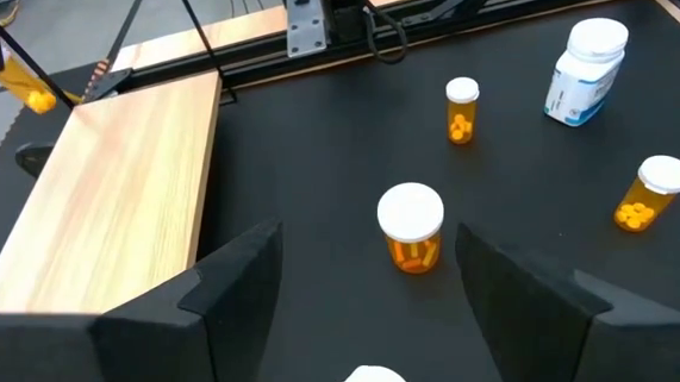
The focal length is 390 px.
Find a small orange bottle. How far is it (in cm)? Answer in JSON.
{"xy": [665, 174], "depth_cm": 24.4}
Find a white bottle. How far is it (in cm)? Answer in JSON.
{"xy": [587, 64], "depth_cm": 31.0}
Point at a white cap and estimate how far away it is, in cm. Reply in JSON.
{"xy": [410, 206], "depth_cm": 26.6}
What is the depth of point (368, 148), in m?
0.392
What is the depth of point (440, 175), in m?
0.354
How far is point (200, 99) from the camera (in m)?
0.428
